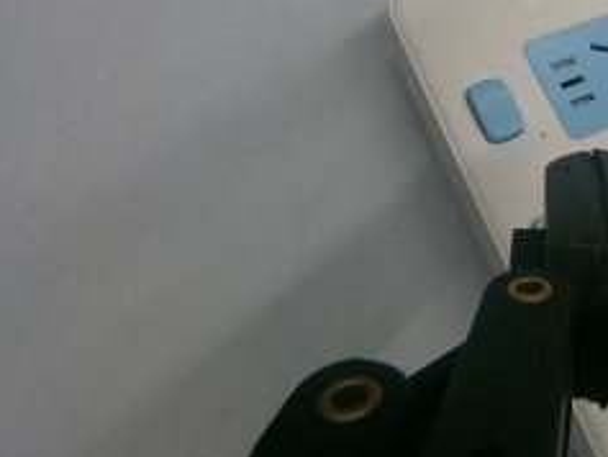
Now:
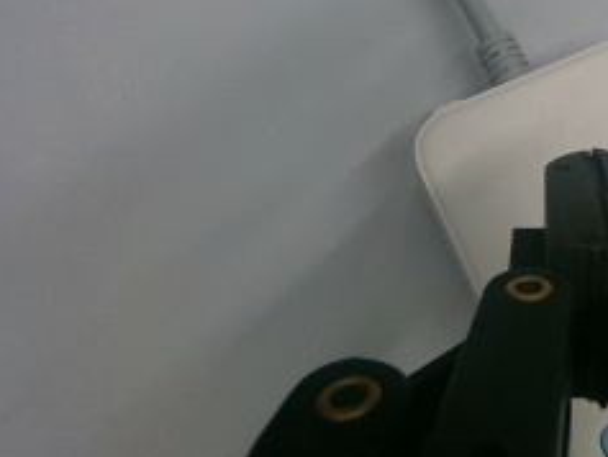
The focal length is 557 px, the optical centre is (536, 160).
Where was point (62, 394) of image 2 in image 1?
[71, 205]
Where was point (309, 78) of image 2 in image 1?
out of view
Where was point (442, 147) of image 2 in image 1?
[412, 5]
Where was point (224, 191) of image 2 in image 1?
[222, 54]
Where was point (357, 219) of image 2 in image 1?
[337, 83]
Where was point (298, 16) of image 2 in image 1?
out of view
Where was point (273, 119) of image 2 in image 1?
[268, 1]
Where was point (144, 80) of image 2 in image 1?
out of view
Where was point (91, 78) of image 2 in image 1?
out of view
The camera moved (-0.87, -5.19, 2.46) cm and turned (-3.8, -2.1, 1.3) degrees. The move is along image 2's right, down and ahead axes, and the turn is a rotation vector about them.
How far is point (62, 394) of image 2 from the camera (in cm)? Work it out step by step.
Match in image 1: (71, 205)
Lens distortion: small
Corrected for the turn = (71, 205) rotated by (3.8, 2.1, -1.3) degrees = (107, 177)
Shift in y = 177 − 394 = -217 px
Pixels from centre = 177 − 160 = 17 px
Depth = (focal length × move down − pixels from centre × move ahead) ÷ shift = (557 × (-5.19) − 17 × 2.46) ÷ (-217) = (-2890.83 − 41.82) ÷ (-217) = -2932.65 ÷ (-217) = 13.5 cm
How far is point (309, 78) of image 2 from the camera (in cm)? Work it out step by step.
Match in image 1: out of view, so can't triangulate
Depth ≈ 16.4 cm
